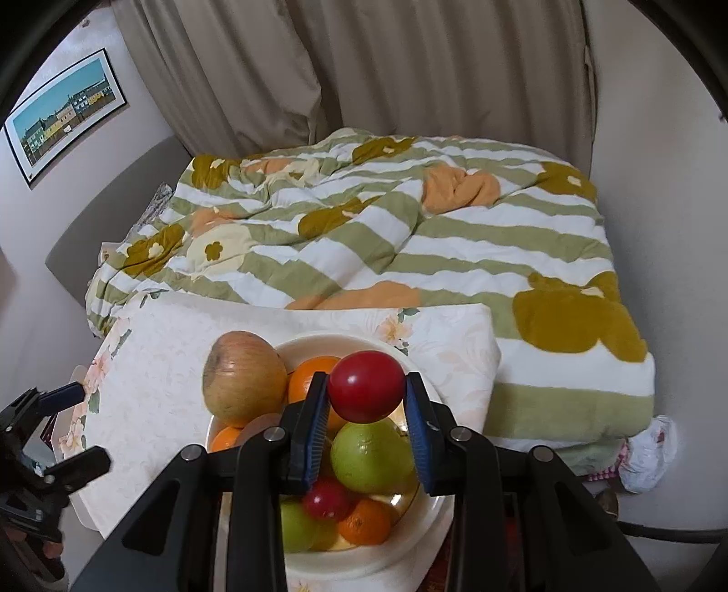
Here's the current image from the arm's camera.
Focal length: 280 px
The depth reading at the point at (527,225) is 21.0 inches.
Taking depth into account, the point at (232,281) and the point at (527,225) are 28.7 inches apart.
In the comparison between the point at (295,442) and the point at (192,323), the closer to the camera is the point at (295,442).
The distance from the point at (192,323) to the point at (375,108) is 46.2 inches.
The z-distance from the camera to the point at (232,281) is 26.1 inches.
